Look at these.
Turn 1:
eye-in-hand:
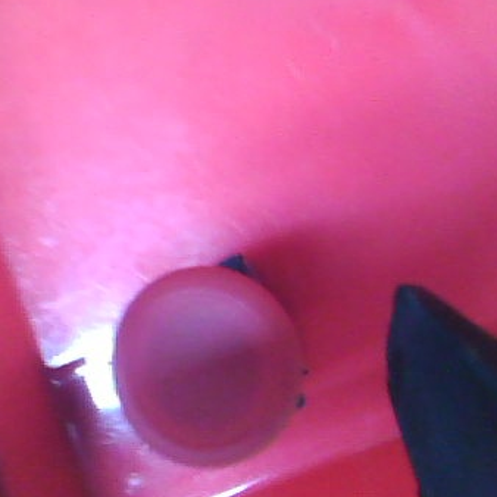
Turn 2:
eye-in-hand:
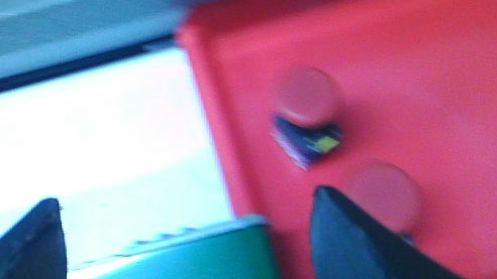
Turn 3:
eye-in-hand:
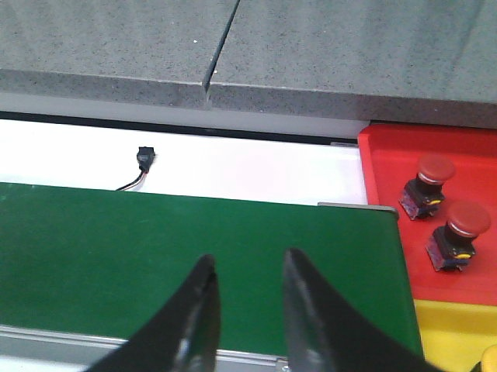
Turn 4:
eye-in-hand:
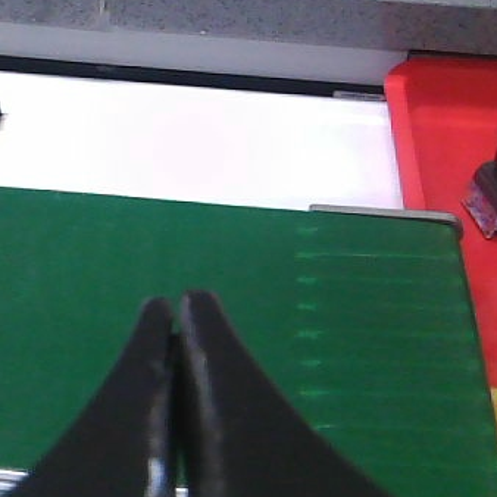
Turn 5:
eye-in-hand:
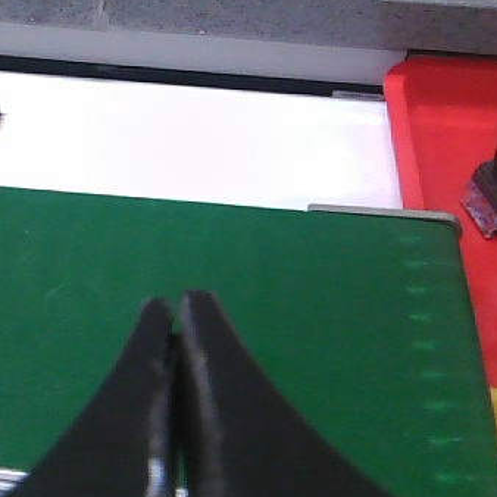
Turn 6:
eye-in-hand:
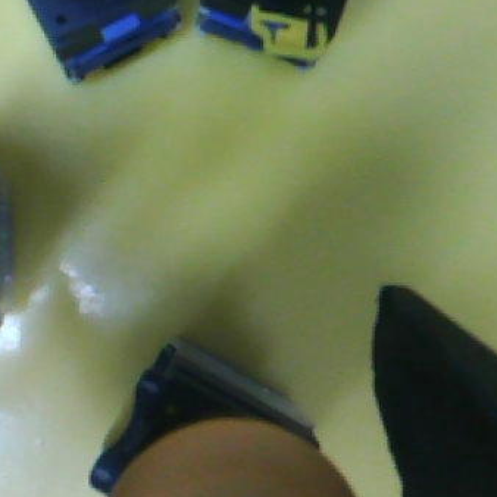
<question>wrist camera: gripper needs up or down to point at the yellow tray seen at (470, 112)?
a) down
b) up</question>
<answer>b</answer>
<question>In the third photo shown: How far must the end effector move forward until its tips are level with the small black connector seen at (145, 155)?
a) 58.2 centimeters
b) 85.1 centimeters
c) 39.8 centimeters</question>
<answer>c</answer>
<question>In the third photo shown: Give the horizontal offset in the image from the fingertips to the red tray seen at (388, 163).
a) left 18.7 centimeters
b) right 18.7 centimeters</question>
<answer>b</answer>
